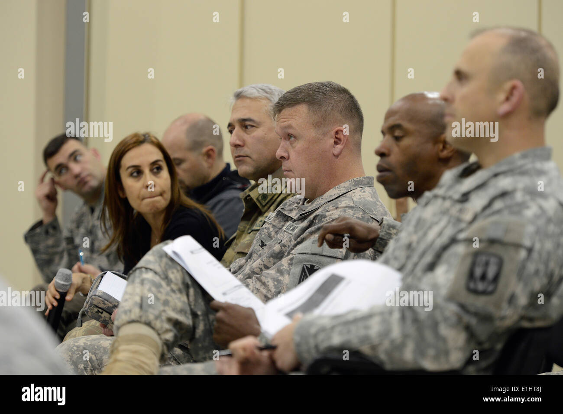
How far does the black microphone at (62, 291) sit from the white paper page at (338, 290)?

About 3.2 ft

